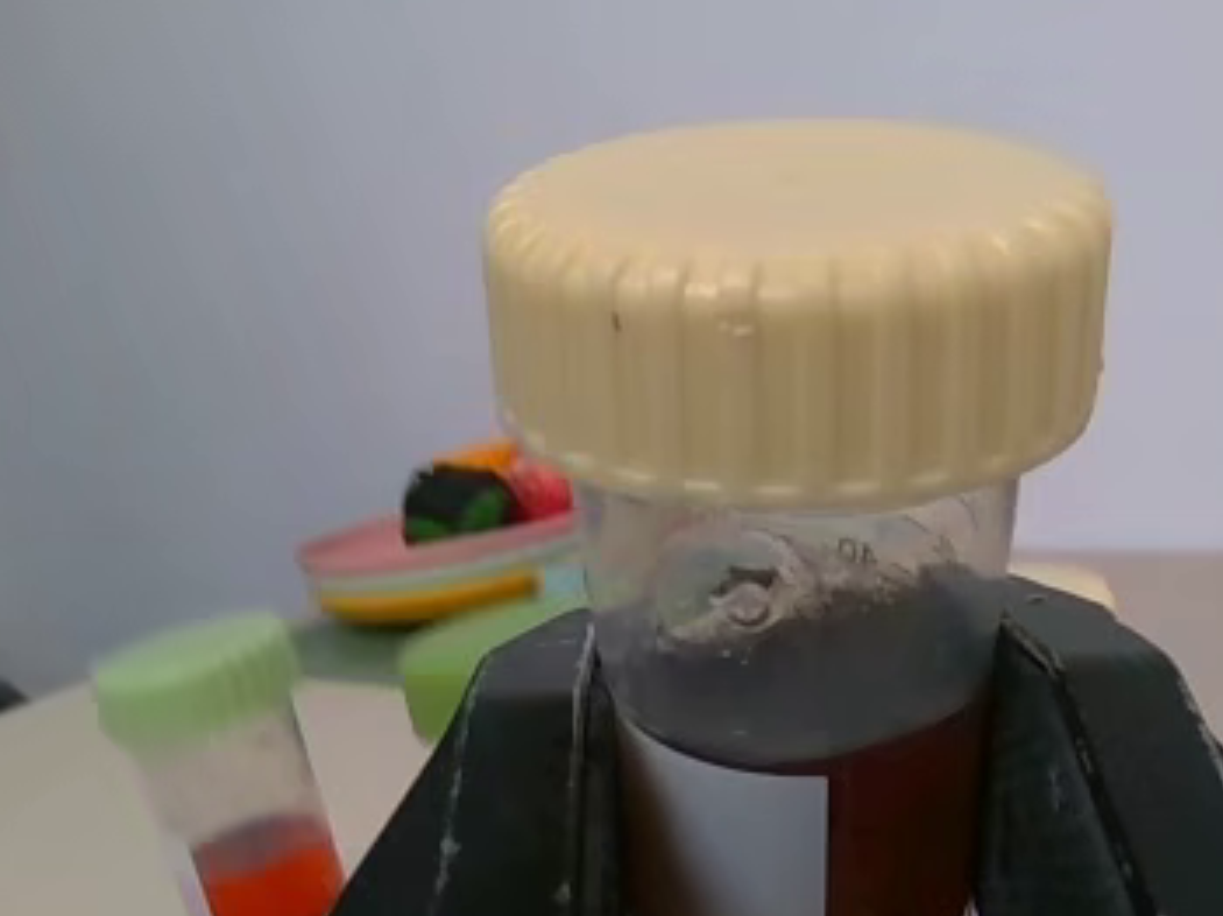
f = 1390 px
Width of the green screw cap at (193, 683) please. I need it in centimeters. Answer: Looks like 3.2 cm.
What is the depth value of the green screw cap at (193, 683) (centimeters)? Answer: Depth: 22.6 cm.
